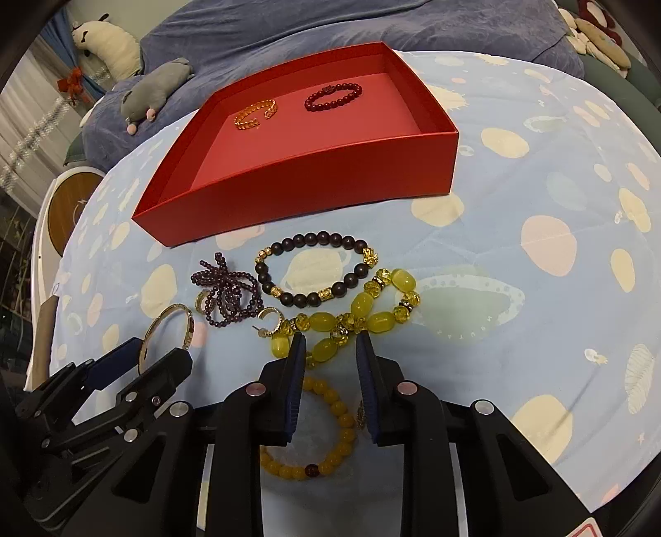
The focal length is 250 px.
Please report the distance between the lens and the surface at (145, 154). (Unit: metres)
Approx. 0.372 metres.
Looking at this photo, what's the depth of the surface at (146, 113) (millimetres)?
Approx. 700 millimetres.
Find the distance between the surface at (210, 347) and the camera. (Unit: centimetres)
Approx. 15.1 centimetres.
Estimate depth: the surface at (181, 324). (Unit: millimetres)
Approx. 164 millimetres.
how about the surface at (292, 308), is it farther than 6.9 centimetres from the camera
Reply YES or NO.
YES.
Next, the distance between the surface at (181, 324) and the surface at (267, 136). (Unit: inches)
Approx. 8.0 inches.
